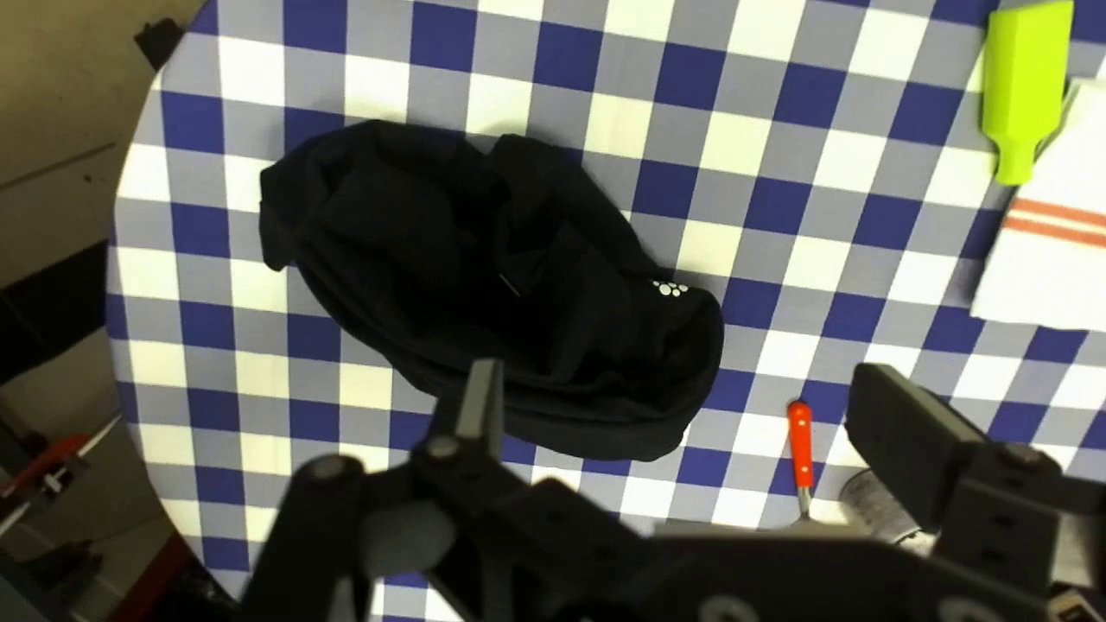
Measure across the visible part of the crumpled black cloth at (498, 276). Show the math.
Real span ≈ 31.9 cm
Edges: (325, 135), (684, 428)
Span in pixels = sqrt((684 - 325)^2 + (428 - 135)^2) = 463 px
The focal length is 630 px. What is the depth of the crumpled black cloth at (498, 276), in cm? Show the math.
Distance from the camera = focal length * real span / span in pixels = 630 * 31.9 / 463 = 43.4 cm
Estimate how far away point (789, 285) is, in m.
0.520
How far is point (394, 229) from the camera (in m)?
0.411
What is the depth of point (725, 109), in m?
0.468
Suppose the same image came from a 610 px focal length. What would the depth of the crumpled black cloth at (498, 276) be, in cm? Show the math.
Distance from the camera = focal length * real span / span in pixels = 610 * 31.9 / 463 = 42.0 cm
